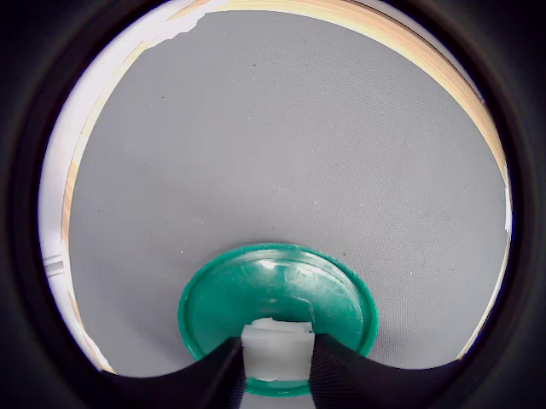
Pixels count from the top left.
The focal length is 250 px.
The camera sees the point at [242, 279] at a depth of 0.088 meters.
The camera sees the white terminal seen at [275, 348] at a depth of 0.067 meters.
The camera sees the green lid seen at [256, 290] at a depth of 0.087 meters.
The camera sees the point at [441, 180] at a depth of 0.085 meters.
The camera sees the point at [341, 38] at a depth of 0.089 meters.
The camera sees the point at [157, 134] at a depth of 0.096 meters.
